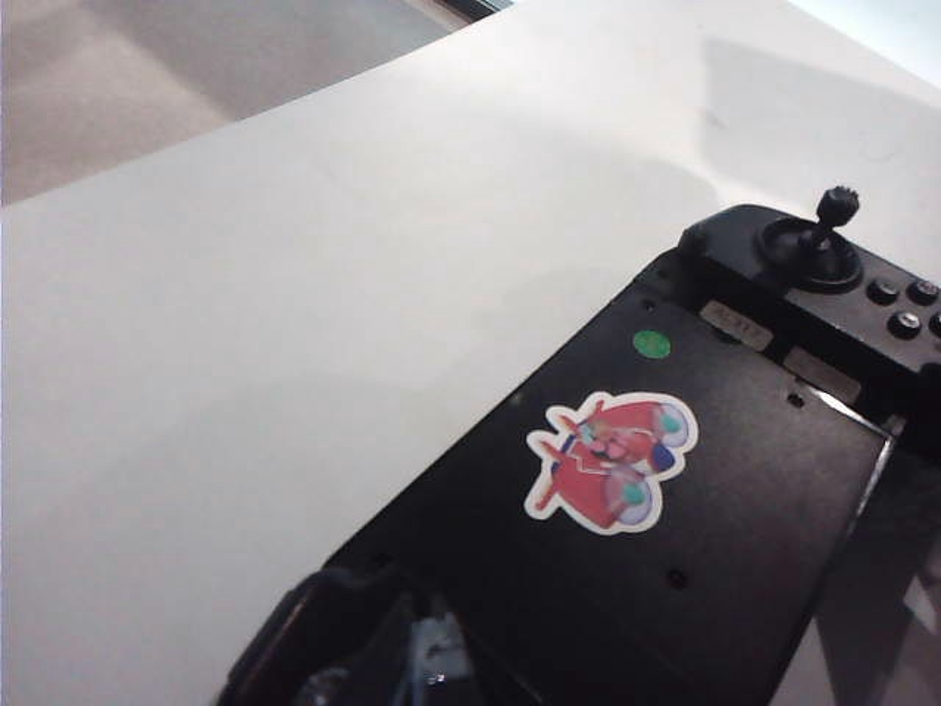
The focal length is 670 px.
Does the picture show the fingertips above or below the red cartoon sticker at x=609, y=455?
Below.
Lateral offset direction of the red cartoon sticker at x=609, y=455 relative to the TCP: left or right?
Right.
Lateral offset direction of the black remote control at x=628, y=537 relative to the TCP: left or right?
Right.
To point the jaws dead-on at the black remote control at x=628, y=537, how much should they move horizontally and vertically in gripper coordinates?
Right by 41 millimetres; down by 26 millimetres.
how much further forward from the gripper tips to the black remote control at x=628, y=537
44 millimetres.
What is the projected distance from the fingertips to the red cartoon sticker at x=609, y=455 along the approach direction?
63 millimetres.
